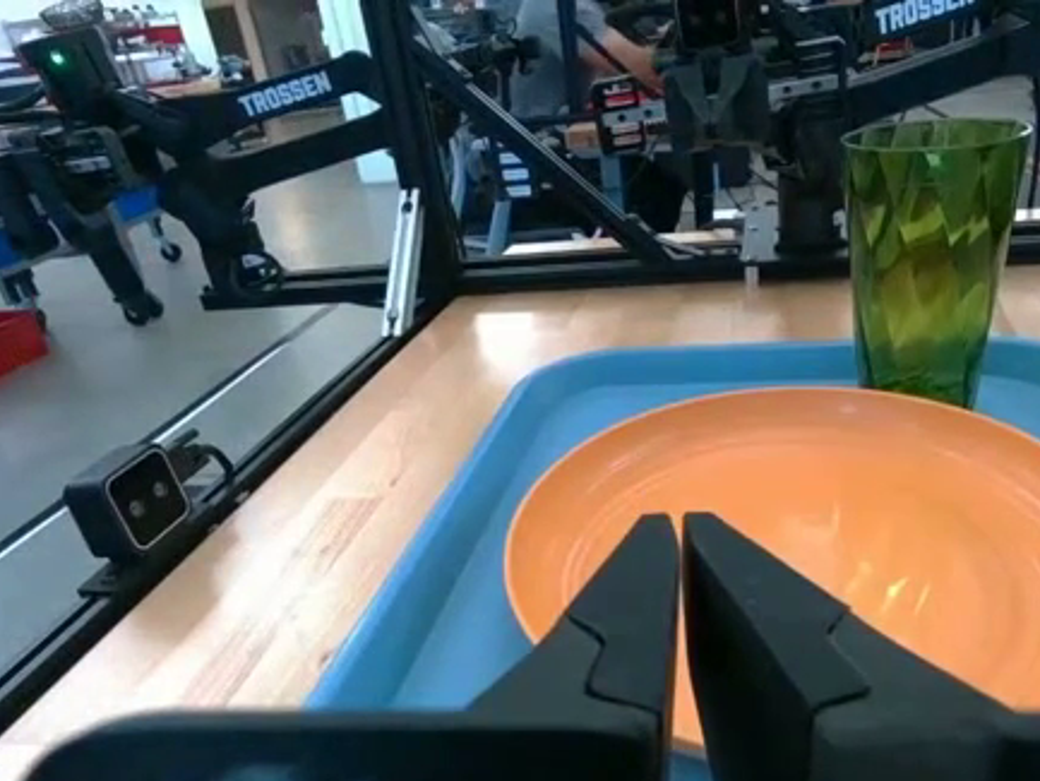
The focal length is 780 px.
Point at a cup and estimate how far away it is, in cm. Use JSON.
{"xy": [935, 169], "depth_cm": 37.0}
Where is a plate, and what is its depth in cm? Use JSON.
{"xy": [930, 513], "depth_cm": 35.7}
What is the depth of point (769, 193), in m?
0.740
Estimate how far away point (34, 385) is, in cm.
326.7
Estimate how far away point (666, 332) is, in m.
0.638
